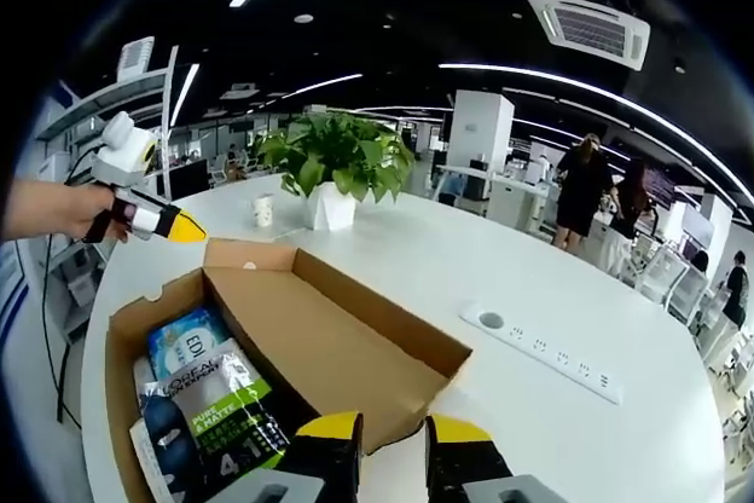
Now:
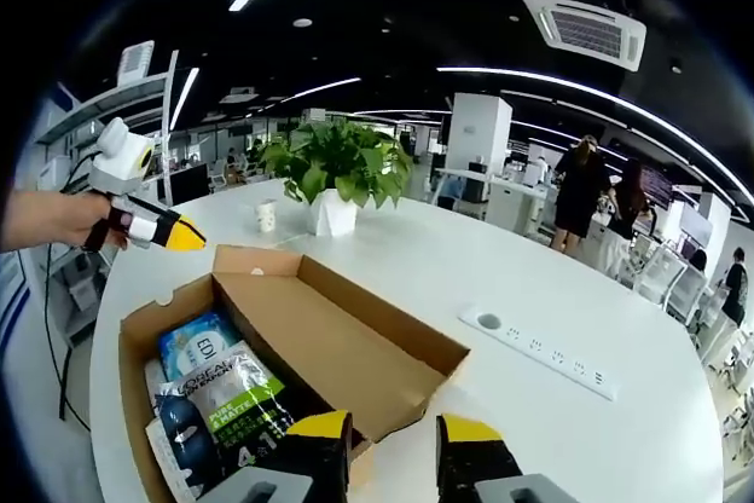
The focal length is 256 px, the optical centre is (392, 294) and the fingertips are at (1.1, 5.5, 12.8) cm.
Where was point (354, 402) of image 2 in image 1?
[349, 403]
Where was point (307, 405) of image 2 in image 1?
[293, 410]
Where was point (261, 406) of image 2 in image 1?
[247, 410]
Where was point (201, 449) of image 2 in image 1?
[184, 454]
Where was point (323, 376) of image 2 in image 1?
[315, 377]
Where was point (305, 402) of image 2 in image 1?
[291, 406]
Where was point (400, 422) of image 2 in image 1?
[398, 428]
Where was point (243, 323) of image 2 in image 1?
[231, 320]
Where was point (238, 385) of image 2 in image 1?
[224, 386]
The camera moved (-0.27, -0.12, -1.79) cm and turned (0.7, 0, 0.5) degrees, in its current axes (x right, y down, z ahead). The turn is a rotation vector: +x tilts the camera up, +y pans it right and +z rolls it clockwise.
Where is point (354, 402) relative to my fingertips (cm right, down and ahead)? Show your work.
In image 1: (349, 403)
Lens distortion: small
Without the rotation = (349, 403) rotated by (-0.7, 0, -0.5) degrees = (350, 407)
Disparity in y = 407 − 402 = 5 px, too small to triangulate
Estimated depth ≈ 16.9 cm
Right of the camera ≈ -2.7 cm
Down from the camera ≈ 7.6 cm
Offset = (right, down, depth) − fingertips = (-2.7, 7.6, 16.9) − (1.1, 5.5, 12.8) = (-3.8, 2.1, 4.1) cm
Is that point where the fingertips would close? no
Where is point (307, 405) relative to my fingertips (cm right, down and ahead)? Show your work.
In image 1: (293, 410)
Lens distortion: too large to triangulate
Estimated depth ≈ 17.5 cm
Right of the camera ≈ -6.5 cm
Down from the camera ≈ 8.5 cm
Offset = (right, down, depth) − fingertips = (-6.5, 8.5, 17.5) − (1.1, 5.5, 12.8) = (-7.6, 3.0, 4.7) cm
Is that point where the fingertips would close? no
